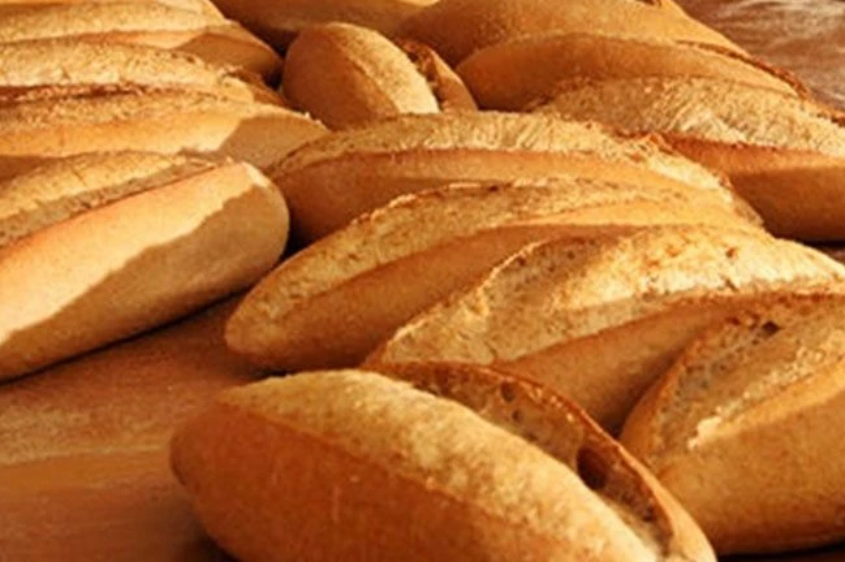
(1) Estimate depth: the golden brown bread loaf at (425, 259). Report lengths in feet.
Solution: 5.0 ft
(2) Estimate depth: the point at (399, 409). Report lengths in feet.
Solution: 4.5 ft
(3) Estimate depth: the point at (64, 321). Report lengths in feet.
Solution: 5.0 ft
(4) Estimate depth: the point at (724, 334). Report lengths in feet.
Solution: 4.7 ft
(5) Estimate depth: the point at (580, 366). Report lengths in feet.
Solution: 4.7 ft
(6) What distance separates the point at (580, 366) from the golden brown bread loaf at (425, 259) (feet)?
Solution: 0.4 ft
